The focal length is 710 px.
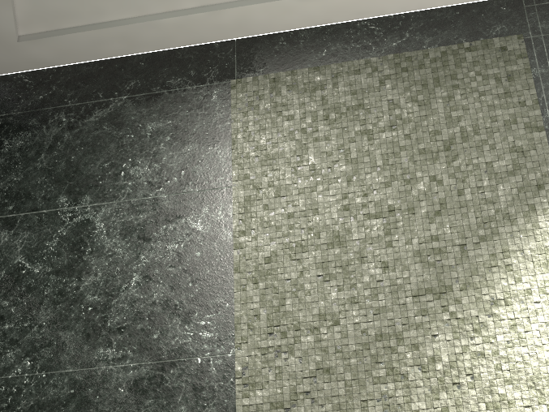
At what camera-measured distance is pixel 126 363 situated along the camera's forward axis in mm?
2247

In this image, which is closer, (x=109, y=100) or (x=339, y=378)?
(x=339, y=378)

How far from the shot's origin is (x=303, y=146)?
7.87ft

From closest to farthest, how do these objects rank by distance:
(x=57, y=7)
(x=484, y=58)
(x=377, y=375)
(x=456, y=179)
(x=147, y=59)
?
1. (x=377, y=375)
2. (x=456, y=179)
3. (x=484, y=58)
4. (x=57, y=7)
5. (x=147, y=59)

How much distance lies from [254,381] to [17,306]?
86 centimetres

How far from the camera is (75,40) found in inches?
104

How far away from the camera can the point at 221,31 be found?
2.61 meters

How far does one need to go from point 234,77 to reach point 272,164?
398mm

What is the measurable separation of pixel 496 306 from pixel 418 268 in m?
0.26

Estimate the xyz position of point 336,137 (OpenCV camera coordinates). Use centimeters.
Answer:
(21, -23, 238)

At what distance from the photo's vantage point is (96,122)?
2.65 meters

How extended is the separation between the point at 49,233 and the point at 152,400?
712 mm

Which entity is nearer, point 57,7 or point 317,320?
point 317,320

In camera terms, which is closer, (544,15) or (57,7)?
(544,15)

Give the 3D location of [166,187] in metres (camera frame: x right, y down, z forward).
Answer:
(-0.37, -0.06, 2.47)

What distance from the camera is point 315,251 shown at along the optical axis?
2.24 meters

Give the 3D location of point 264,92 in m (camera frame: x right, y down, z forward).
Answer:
(-0.03, -0.41, 2.52)

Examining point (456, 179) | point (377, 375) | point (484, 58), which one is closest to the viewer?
point (377, 375)

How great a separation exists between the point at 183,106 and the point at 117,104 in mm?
262

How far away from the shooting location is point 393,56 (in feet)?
8.05

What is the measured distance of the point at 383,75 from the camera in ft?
7.98

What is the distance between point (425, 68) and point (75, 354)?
1483mm

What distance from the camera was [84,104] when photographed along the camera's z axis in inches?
106
